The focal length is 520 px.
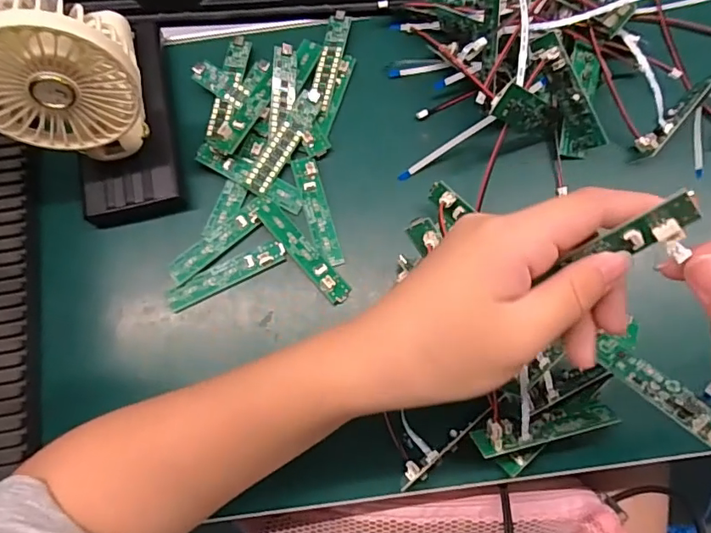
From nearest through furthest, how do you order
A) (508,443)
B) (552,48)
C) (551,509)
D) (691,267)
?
1. (691,267)
2. (508,443)
3. (552,48)
4. (551,509)

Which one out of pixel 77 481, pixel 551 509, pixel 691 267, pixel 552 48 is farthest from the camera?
pixel 551 509

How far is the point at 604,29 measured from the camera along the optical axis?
35.1 centimetres

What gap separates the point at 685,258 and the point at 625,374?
0.369 feet

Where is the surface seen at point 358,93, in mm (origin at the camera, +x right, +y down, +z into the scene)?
(2, -131, 391)

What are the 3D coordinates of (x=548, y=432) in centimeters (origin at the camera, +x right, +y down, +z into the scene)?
(10.9, 9.3, 29.2)

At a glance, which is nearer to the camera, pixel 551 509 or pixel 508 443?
pixel 508 443

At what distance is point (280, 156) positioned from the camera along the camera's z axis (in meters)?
0.370

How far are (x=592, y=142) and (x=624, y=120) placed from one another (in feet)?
0.105

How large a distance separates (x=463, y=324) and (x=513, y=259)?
0.096ft

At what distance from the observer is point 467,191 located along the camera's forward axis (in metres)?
0.372

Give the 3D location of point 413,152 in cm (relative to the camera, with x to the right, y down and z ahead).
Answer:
(4.2, -8.3, 37.8)

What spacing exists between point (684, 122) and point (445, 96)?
0.163m

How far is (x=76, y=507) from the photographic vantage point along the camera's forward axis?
0.240 m

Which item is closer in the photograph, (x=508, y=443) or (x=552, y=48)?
(x=508, y=443)

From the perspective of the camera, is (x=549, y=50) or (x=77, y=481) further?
(x=549, y=50)

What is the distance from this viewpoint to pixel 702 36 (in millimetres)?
399

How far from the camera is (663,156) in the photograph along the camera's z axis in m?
0.360

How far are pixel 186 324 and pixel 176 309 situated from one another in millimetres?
12

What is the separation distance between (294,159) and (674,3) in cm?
32.1

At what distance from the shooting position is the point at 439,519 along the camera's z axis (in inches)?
14.13

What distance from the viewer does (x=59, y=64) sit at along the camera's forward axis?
0.277 meters

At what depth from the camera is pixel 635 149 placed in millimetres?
366
